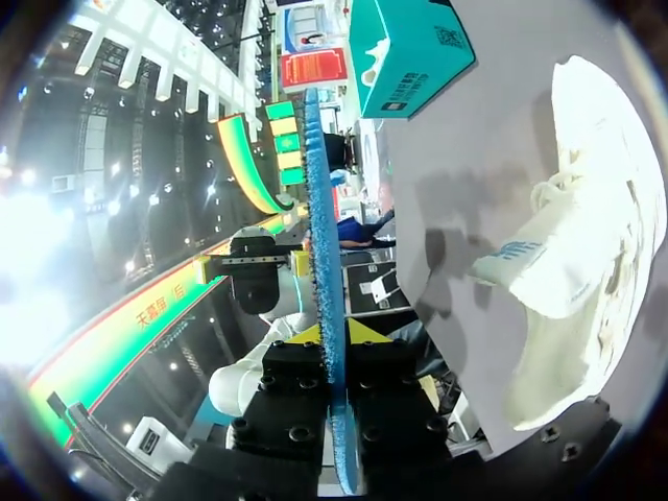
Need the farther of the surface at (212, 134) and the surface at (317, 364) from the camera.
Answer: As for the surface at (212, 134) and the surface at (317, 364), the farther away is the surface at (212, 134).
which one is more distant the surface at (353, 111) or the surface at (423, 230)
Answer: Of the pair the surface at (353, 111) and the surface at (423, 230), the one farther out is the surface at (353, 111).
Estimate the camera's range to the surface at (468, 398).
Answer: The camera is separated from the surface at (468, 398) by 311mm.
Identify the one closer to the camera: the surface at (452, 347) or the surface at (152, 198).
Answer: Between the surface at (452, 347) and the surface at (152, 198), the one that comes first in depth is the surface at (452, 347).
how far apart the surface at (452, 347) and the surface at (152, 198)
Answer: The real-world distance between the surface at (452, 347) and the surface at (152, 198) is approximately 6203mm.
